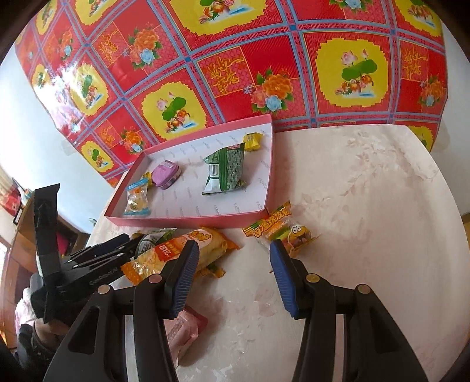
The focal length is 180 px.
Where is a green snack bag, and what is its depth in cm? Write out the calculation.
Position in the image: (226, 162)
Edge pixels: (223, 148), (223, 192)
Apparent size = 192 − 148 = 44 px
True size ≈ 5.1 cm
Distance = focal length × true size ÷ apparent size = 180 × 5.1 ÷ 44 = 20.9 cm
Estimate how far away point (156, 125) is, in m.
0.292
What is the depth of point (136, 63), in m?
0.188
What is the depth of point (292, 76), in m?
0.194
